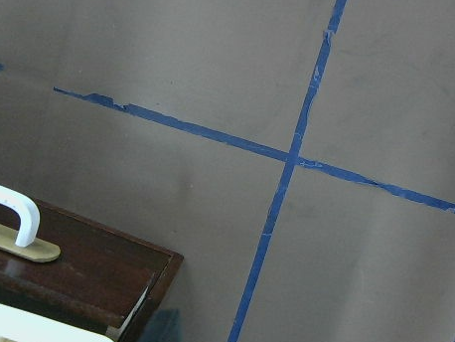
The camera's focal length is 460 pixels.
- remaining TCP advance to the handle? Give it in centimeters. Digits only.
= 15.2
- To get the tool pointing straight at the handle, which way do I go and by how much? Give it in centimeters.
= 19.9 left, 1.3 up
